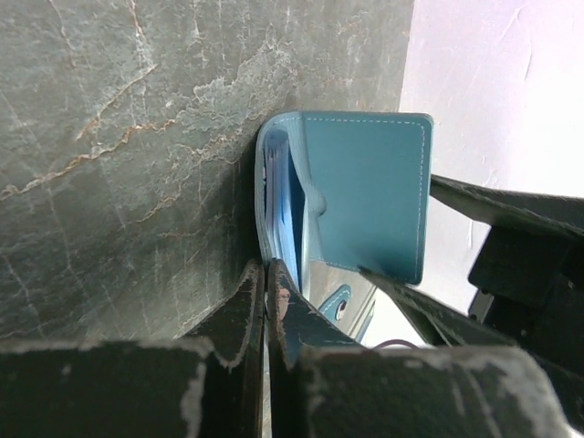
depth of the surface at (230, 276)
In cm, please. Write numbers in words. eighteen centimetres
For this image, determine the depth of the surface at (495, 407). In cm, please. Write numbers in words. three centimetres
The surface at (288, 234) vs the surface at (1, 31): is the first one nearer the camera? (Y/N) N
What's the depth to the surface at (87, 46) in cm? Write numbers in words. nine centimetres
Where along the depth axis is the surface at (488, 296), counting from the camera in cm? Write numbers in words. twenty-four centimetres
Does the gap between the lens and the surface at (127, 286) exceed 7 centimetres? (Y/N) Y
